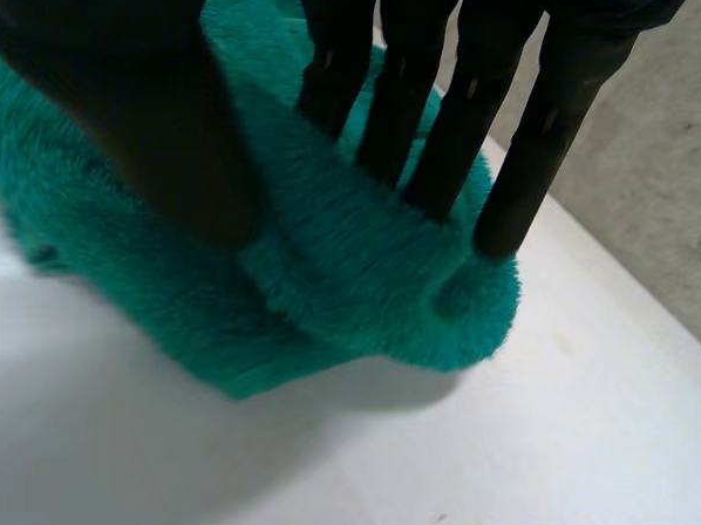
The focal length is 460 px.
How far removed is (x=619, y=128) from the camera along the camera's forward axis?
0.55 meters

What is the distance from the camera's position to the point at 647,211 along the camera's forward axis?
0.54 m

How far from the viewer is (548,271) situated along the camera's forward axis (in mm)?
359

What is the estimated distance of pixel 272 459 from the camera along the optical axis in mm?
121

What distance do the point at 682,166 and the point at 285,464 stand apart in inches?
22.68

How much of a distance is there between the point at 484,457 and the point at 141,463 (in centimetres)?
11.9

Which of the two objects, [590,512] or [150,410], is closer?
[150,410]

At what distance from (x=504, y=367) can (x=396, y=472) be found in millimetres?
99

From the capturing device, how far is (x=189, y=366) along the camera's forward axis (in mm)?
124

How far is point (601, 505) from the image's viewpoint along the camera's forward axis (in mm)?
188

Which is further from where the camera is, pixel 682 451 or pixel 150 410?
pixel 682 451

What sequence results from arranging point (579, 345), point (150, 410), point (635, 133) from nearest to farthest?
point (150, 410) → point (579, 345) → point (635, 133)

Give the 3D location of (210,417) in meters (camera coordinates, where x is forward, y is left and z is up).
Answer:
(0.119, 0.036, -0.040)

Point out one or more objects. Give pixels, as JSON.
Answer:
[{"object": "towel", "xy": [326, 268]}]

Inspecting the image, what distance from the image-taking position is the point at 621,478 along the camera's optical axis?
21.1 cm

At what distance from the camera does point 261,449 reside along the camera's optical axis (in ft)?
0.40

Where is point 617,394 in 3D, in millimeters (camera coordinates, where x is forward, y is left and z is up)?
(272, -158, -78)

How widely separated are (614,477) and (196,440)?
7.56 inches
